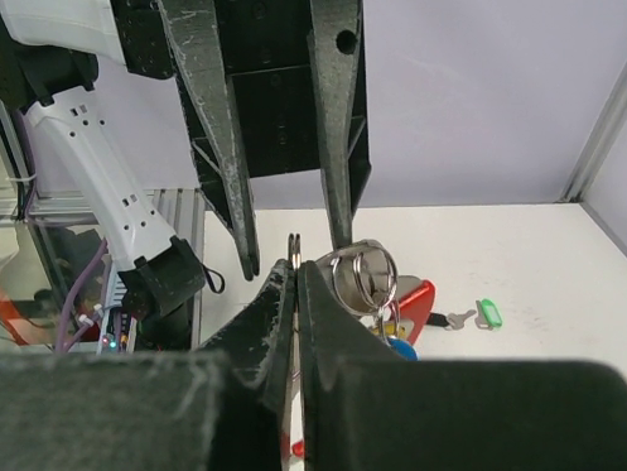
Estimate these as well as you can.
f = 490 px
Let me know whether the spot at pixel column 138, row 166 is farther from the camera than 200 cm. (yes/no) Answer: No
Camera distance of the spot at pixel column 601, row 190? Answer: About 92.2 cm
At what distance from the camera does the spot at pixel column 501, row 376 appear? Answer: About 3.4 cm
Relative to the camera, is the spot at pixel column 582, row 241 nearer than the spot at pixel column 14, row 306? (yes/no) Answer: Yes
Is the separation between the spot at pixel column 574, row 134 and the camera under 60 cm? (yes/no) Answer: No
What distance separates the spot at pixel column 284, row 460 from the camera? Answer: About 6.2 cm
